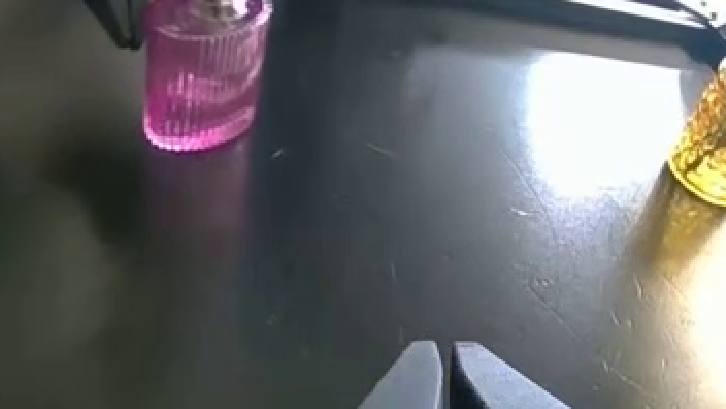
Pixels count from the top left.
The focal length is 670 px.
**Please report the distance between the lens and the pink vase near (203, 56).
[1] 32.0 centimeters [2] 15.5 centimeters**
1

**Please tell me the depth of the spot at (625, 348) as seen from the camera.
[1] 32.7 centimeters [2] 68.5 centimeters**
1

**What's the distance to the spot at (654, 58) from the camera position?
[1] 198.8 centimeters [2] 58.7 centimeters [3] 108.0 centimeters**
2

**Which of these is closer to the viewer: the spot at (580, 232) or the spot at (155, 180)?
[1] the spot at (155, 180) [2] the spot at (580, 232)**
1

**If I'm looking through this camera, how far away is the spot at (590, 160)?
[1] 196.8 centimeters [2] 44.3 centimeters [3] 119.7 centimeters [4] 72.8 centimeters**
2

